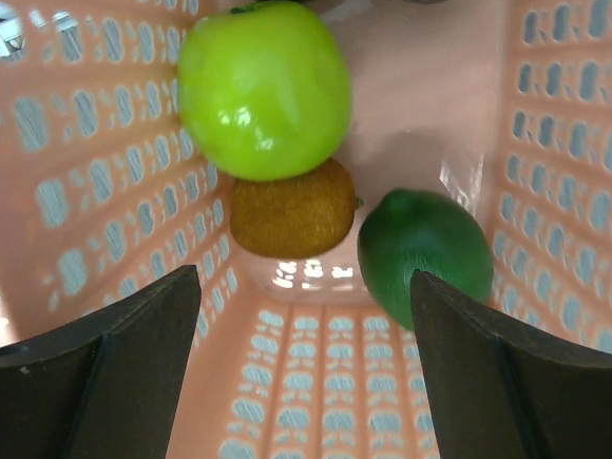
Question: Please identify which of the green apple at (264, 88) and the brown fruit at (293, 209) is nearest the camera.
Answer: The green apple.

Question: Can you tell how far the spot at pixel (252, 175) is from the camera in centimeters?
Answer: 18.7 centimeters.

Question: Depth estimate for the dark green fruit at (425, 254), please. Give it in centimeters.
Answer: 19.6 centimeters.

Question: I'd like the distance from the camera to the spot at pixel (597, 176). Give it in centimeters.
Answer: 14.8 centimeters.

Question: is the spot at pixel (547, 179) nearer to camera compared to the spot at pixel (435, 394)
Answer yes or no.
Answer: No.

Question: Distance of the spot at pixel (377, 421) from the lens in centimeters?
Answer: 19.8 centimeters.

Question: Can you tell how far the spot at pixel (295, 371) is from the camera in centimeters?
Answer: 22.7 centimeters.

